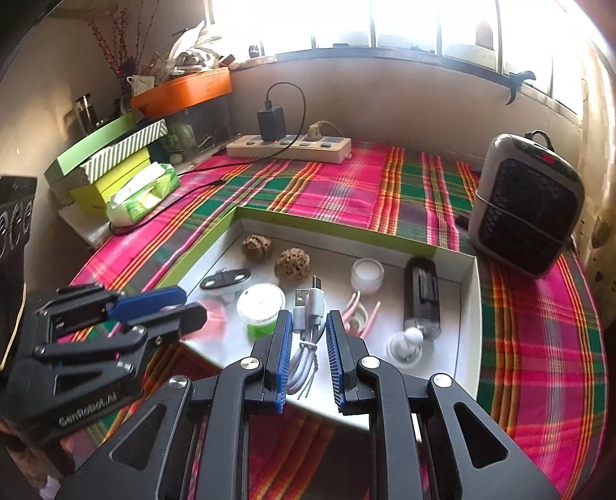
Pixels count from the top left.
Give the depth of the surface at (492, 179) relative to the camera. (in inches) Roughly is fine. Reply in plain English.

From the lens, the surface at (492, 179) is about 6in away.

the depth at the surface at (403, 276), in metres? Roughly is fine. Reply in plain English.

The z-distance from the camera to the surface at (403, 276) is 0.20m.

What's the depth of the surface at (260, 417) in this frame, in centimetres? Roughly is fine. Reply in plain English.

Looking through the camera, the surface at (260, 417) is about 13cm away.

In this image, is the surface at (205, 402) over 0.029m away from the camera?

yes

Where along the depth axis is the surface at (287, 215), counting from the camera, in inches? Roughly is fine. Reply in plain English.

Seen from the camera, the surface at (287, 215) lies at a depth of 9in.

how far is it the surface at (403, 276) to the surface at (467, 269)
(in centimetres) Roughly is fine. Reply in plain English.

As the crow flies, the surface at (403, 276) to the surface at (467, 269) is 6cm.

